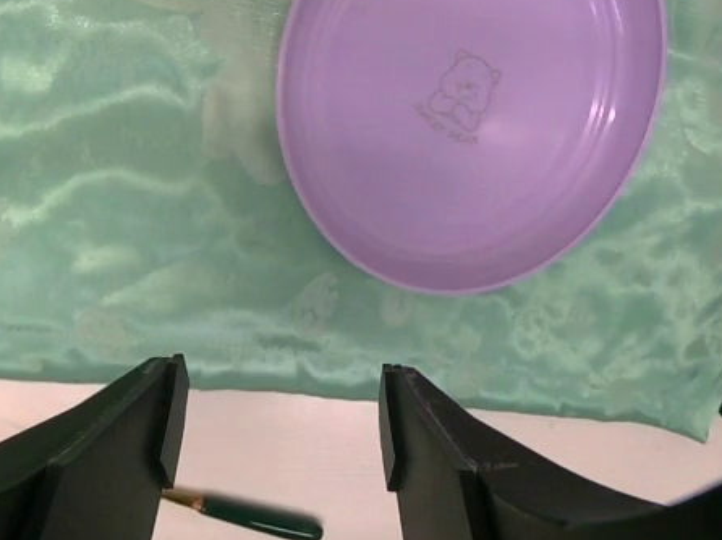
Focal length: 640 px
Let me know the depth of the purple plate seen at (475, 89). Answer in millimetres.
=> 330 mm
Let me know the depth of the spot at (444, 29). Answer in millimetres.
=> 314 mm
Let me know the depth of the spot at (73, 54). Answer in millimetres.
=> 264 mm
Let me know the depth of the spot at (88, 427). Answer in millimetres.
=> 97 mm
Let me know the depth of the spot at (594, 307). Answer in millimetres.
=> 402 mm
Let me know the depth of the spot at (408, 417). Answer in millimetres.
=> 122 mm
